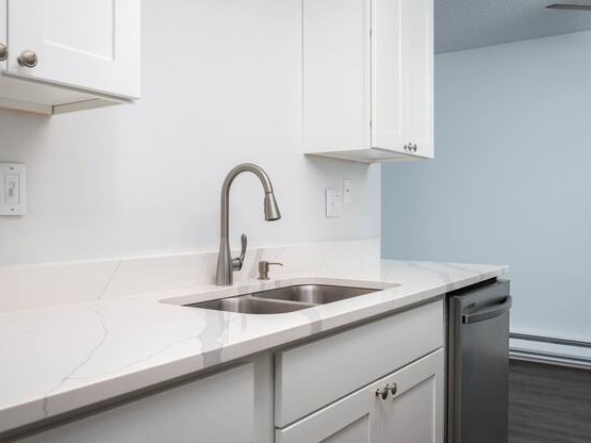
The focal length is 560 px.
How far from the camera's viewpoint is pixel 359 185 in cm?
265

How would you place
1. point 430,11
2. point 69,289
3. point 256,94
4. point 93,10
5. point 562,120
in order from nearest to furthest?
point 93,10
point 69,289
point 256,94
point 430,11
point 562,120

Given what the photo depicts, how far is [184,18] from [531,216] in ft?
11.1

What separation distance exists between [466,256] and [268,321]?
374cm

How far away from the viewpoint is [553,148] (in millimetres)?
4184

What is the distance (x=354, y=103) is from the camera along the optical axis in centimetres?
212

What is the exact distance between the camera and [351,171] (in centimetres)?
258

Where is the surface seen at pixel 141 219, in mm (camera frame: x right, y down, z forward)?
(-427, -4, 1551)

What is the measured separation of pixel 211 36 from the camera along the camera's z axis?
70.5 inches

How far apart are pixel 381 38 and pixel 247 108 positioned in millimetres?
595

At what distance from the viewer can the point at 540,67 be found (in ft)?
13.8

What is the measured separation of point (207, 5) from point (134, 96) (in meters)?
0.78

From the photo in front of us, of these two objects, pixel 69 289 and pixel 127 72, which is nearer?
pixel 127 72

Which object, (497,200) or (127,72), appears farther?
(497,200)

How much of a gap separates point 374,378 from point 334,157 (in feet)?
3.95

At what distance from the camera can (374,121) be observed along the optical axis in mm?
2097

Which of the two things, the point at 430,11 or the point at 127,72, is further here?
the point at 430,11

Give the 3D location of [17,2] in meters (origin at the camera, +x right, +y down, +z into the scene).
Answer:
(-0.46, -0.36, 0.92)

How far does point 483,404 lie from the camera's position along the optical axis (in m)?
2.04

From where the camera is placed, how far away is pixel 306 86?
2.24m

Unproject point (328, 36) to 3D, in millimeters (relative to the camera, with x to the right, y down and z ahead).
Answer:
(128, -719, 2191)

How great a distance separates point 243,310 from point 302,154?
0.83 m

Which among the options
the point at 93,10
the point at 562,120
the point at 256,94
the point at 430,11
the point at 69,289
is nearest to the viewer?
the point at 93,10
